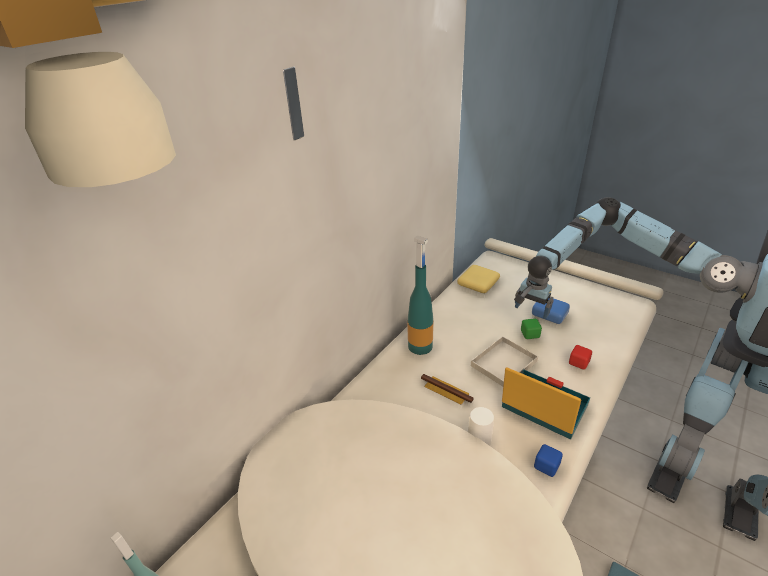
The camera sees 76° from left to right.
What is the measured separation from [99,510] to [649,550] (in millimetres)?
2111

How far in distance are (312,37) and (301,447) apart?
1072 mm

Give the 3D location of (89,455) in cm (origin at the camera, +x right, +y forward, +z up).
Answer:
(-58.9, 98.9, -33.5)

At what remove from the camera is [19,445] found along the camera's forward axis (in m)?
0.868

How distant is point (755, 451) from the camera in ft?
8.043

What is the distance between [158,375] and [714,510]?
2.419 m

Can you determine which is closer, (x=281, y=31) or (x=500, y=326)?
(x=281, y=31)

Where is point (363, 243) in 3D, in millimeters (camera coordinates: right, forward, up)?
(-64, 1541, 139)

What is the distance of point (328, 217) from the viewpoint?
1.360 metres

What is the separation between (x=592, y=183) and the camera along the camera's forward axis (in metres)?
3.706

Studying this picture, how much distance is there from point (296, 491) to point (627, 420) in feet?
6.638

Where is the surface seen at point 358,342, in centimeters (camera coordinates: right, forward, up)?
(-8.8, 171.2, -18.9)

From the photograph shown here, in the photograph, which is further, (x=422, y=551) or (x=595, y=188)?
(x=595, y=188)

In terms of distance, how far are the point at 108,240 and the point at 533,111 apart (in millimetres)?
2188

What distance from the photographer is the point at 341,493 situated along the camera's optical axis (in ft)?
4.301

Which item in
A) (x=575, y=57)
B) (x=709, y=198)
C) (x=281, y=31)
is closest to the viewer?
(x=281, y=31)

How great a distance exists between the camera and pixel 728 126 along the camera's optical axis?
9.968 feet

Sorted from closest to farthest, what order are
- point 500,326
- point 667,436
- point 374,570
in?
point 374,570 → point 500,326 → point 667,436

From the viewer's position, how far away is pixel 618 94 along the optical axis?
3.308 meters

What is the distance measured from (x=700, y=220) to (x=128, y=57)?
3.659 m

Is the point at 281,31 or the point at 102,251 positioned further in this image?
the point at 281,31

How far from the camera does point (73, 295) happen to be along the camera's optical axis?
86.1 centimetres

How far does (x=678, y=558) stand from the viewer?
2.058 meters
